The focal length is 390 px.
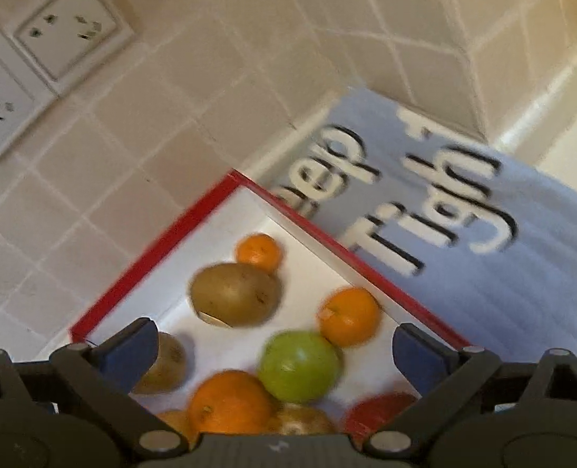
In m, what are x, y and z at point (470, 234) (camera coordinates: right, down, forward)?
(0.132, 0.000, 0.266)

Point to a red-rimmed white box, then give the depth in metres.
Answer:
(149, 269), 0.339 metres

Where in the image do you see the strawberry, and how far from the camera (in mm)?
(379, 411), 188 mm

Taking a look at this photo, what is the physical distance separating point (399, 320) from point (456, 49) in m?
0.182

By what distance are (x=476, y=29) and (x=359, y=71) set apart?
0.155 metres

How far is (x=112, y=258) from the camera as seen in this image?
37.7 cm

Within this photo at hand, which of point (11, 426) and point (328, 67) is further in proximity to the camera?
point (328, 67)

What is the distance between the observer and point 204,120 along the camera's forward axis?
1.174 feet

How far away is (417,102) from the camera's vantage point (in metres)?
0.311

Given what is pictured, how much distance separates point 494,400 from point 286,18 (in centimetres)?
36.6

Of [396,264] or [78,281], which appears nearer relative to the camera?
[396,264]

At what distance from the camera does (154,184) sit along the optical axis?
364 millimetres

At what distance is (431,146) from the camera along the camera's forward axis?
0.284m

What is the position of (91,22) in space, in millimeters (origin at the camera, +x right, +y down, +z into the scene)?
(-158, -171, 257)

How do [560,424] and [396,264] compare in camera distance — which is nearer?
[560,424]

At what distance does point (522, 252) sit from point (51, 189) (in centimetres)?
38.4

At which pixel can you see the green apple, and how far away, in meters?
(300, 365), 0.224 meters

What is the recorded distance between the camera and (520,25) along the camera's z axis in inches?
8.87

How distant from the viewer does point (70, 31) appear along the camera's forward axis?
25.2 centimetres

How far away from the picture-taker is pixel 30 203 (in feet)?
1.005
